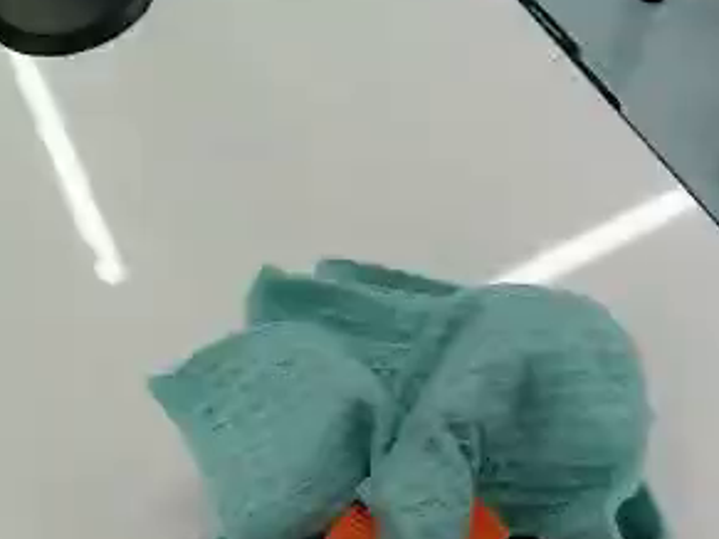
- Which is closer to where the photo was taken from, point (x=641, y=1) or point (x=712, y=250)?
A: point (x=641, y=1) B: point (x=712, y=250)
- B: point (x=712, y=250)
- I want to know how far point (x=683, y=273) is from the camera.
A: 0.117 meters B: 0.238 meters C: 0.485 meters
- B: 0.238 meters
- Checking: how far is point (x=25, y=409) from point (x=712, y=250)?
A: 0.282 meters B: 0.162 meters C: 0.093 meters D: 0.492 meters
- A: 0.282 meters
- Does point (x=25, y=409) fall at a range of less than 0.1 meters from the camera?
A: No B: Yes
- A: No
